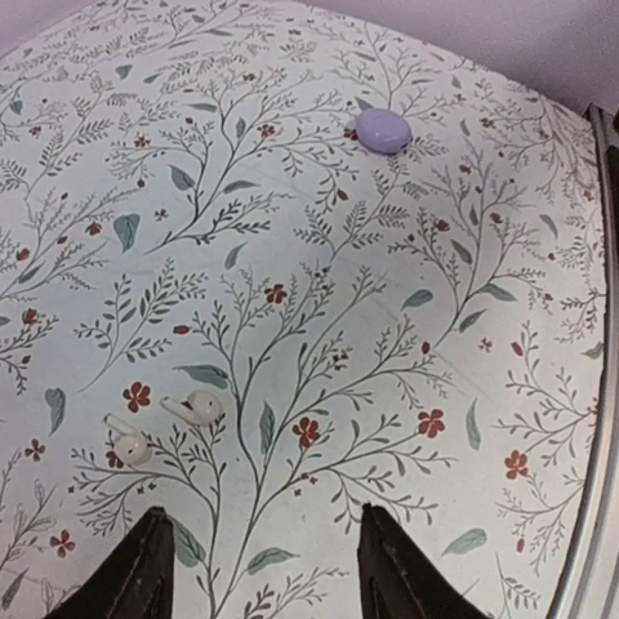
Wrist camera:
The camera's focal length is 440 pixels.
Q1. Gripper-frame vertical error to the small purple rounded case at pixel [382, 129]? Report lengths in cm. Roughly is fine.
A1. Move the gripper 7 cm up.

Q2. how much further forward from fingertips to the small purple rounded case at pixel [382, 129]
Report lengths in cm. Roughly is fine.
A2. That'd be 31 cm.

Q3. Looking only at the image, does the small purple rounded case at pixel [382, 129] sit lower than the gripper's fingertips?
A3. No.

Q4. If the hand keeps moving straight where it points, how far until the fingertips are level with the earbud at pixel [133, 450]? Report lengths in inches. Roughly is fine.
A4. Roughly 4 in.

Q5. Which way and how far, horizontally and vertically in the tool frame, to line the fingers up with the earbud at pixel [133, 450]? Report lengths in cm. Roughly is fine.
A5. Move 7 cm left and 7 cm down.

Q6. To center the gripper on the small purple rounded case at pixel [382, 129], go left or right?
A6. Right, as far as I can tell.

